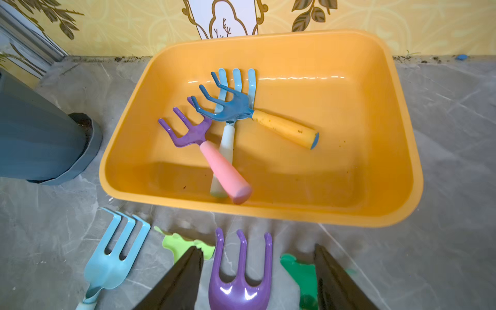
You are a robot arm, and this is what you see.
Cropping in from just one edge, from which edge, top or bottom, would the dark green rake survive longer than the yellow handle at pixel (285,129)?
Top

Turn this picture through a full turn: is the orange storage box at pixel (349,134) then on the left or right of it?
Right

Reading the photo left to right like a line of English text, do you come to the orange storage box at pixel (349,134) before or after the photo's centre?
After

